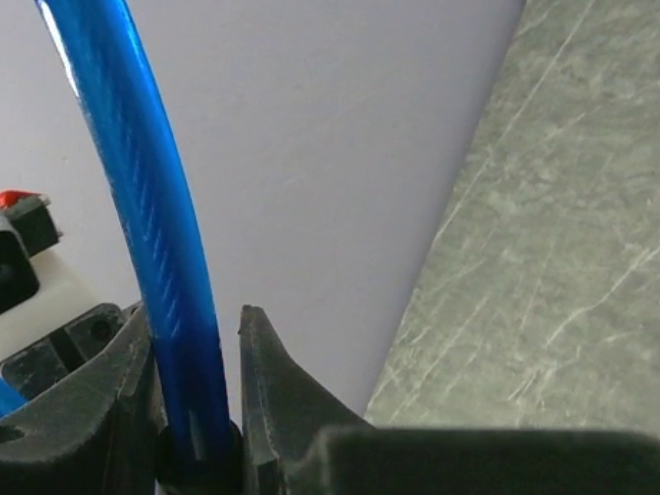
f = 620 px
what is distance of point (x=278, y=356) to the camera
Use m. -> 0.104 meters
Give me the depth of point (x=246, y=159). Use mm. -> 669 millimeters
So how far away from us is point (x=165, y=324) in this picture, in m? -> 0.102 meters
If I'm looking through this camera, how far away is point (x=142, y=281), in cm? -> 10.0 centimeters
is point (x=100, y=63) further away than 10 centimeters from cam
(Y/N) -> N
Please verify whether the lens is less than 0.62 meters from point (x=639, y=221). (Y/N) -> Y
